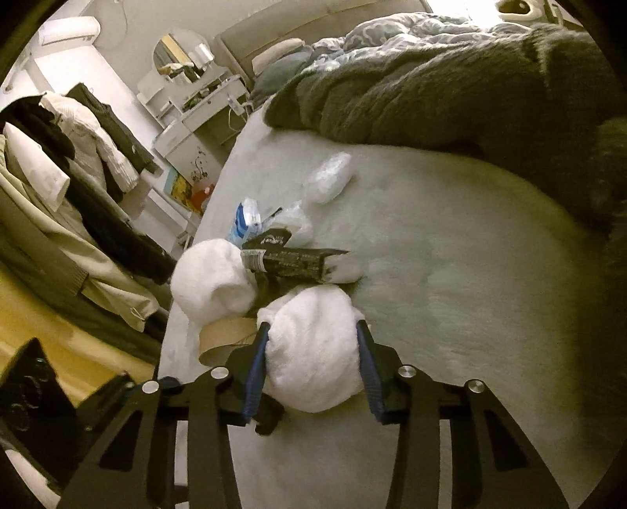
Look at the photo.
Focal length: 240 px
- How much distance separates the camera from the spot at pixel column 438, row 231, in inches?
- 5.9 in
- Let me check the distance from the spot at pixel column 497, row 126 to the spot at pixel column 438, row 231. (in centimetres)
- 10.0 cm
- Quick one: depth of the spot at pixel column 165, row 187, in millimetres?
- 1342 mm
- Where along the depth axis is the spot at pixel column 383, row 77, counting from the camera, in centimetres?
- 23.9 cm
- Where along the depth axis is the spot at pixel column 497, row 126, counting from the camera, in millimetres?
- 116 mm
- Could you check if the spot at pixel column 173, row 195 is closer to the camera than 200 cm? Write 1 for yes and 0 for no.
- 1
